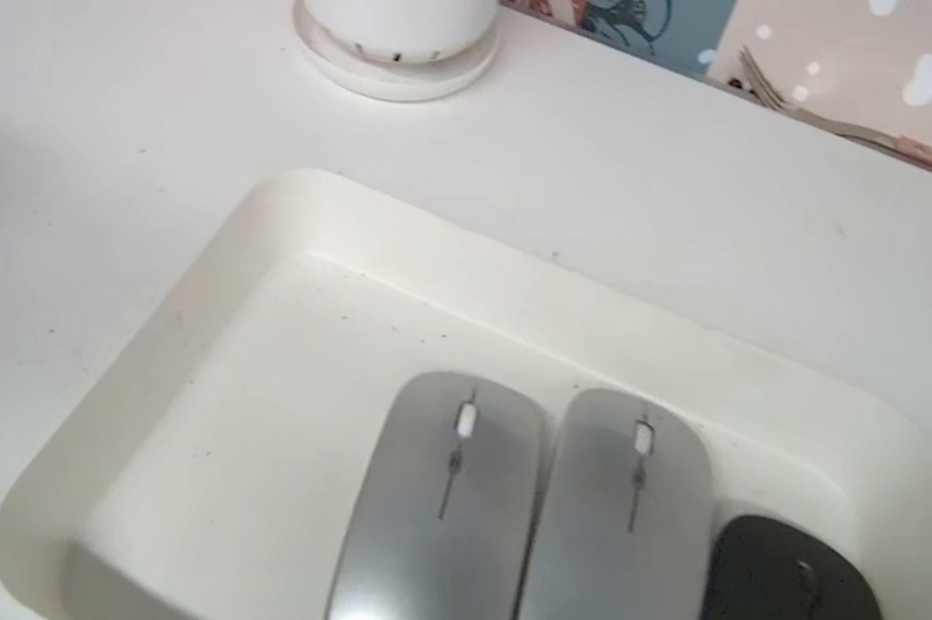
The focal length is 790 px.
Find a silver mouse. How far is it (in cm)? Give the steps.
Pixel: (621, 544)
Edges: (532, 542), (705, 580)
Span in the image = √((705 - 532)² + (580 - 542)²) = 177 px
Real span ≈ 5.6 cm
Depth = focal length · real span / span in the image = 790 · 5.6 / 177 = 25.0 cm
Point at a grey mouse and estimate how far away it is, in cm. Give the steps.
Pixel: (441, 514)
Edges: (349, 524), (521, 570)
Span in the image = √((521 - 349)² + (570 - 524)²) = 178 px
Real span ≈ 5.8 cm
Depth = focal length · real span / span in the image = 790 · 5.8 / 178 = 25.7 cm
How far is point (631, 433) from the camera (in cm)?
29.5
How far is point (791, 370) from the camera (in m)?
0.301
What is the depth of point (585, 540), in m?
0.264
